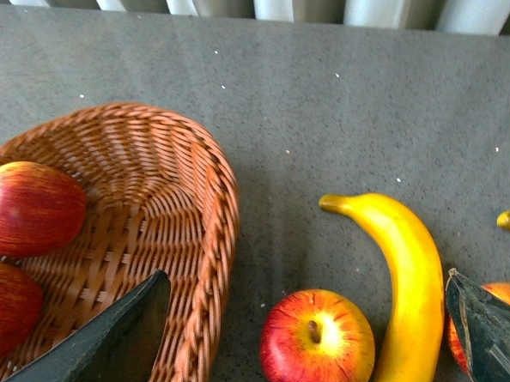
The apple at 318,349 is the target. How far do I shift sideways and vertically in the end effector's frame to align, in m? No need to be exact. 0.02 meters to the right and 0.10 meters down
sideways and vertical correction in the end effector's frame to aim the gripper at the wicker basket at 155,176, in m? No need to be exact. 0.12 meters to the left and 0.07 meters down
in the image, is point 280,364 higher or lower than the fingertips lower
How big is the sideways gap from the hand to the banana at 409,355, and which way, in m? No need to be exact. 0.08 meters to the right
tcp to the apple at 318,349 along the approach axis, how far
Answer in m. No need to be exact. around 0.06 meters
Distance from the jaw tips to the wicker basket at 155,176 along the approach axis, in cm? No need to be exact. around 23 centimeters
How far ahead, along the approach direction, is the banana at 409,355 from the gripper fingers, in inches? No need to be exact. around 3 inches
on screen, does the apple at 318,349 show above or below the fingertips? below
